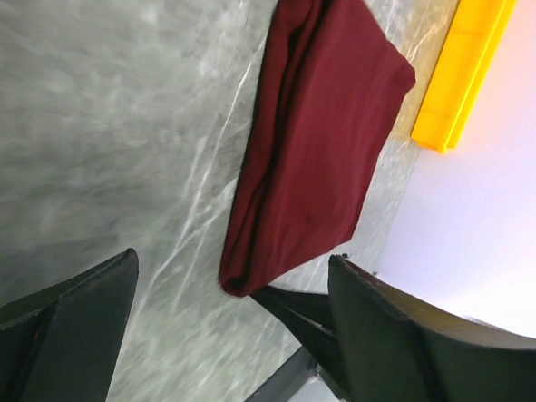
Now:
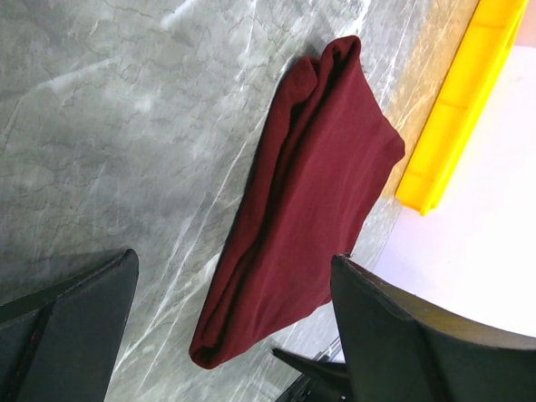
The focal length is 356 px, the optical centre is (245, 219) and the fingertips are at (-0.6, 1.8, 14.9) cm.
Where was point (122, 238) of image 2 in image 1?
[143, 152]
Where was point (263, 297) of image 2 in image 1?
[280, 229]
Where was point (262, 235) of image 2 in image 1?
[272, 167]
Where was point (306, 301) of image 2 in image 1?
[323, 236]
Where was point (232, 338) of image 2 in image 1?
[256, 269]
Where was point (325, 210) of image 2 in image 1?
[335, 139]
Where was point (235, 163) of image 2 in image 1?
[242, 84]
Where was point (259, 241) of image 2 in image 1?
[270, 173]
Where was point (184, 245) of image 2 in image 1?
[201, 166]
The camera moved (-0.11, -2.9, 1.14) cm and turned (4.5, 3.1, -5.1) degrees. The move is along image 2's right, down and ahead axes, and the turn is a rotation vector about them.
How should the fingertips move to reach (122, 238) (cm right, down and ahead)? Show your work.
Same point in image 1: (143, 152)
Lens distortion: small
Without the rotation = (143, 152) rotated by (-4.5, -3.1, 5.1) degrees = (128, 170)
Disparity in y = 170 - 238 = -68 px
Pixels from centre = 170 - 219 = -49 px
Depth = (focal length * move down - pixels from centre * move ahead) / disparity = (356 * (-2.9) - (-49) * 1.14) / (-68) = (-1032.4 - (-55.86)) / (-68) = -976.54 / (-68) = 14.4 cm
Right of the camera = (x - centre x) * depth / focal length = (122 - 245) * 14.4 / 356 = -5.0 cm
Down from the camera = (y - centre y) * depth / focal length = (238 - 219) * 14.4 / 356 = 0.8 cm
From the fingertips = (right, down, depth) - fingertips = (-5.0, 0.8, 14.4) - (-0.6, 1.8, 14.9) = (-4.4, -1.0, -0.5) cm
Is that point where the fingertips would close? maybe
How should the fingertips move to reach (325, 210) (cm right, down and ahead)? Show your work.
Same point in image 1: (335, 139)
Lens distortion: small
Without the rotation = (335, 139) rotated by (-4.5, -3.1, 5.1) degrees = (319, 176)
Disparity in y = 176 - 210 = -34 px
Pixels from centre = 176 - 219 = -43 px
Depth = (focal length * move down - pixels from centre * move ahead) / disparity = (356 * (-2.9) - (-43) * 1.14) / (-34) = (-1032.4 - (-49.02)) / (-34) = -983.38 / (-34) = 28.9 cm
Right of the camera = (x - centre x) * depth / focal length = (325 - 245) * 28.9 / 356 = 6.5 cm
Down from the camera = (y - centre y) * depth / focal length = (210 - 219) * 28.9 / 356 = -0.7 cm
From the fingertips = (right, down, depth) - fingertips = (6.5, -0.7, 28.9) - (-0.6, 1.8, 14.9) = (7.1, -2.5, 14.0) cm
Is that point where the fingertips would close? no
